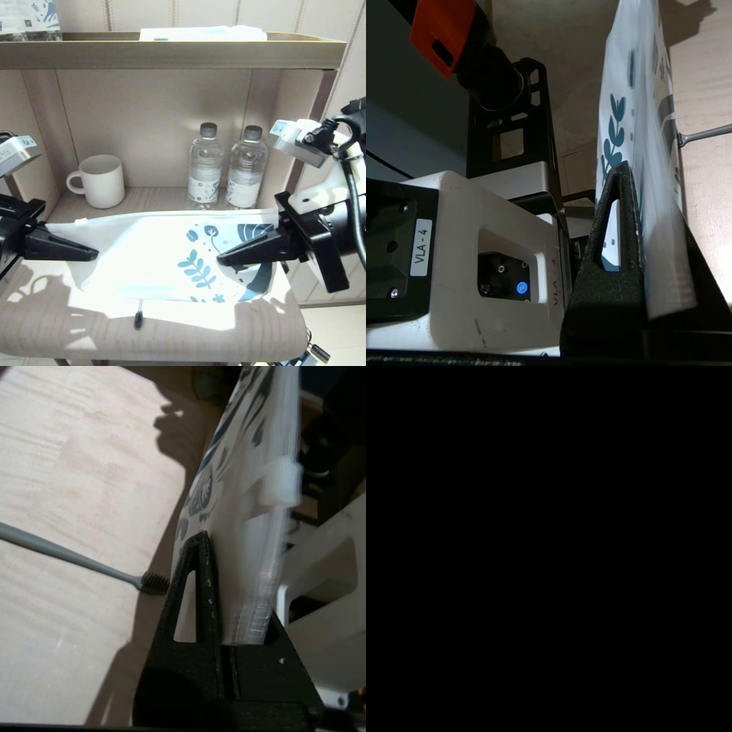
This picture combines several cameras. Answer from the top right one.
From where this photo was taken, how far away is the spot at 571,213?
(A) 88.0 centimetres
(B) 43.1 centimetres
(A) 88.0 centimetres
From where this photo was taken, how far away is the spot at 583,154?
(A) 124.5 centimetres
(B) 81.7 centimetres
(A) 124.5 centimetres
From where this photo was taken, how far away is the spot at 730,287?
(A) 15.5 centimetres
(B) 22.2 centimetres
(B) 22.2 centimetres
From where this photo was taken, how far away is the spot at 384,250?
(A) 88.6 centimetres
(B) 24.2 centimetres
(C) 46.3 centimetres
(B) 24.2 centimetres
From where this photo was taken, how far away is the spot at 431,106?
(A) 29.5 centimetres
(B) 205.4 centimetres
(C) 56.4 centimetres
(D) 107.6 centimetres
(D) 107.6 centimetres
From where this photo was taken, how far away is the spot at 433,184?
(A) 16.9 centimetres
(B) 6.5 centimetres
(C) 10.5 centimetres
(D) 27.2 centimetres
(D) 27.2 centimetres
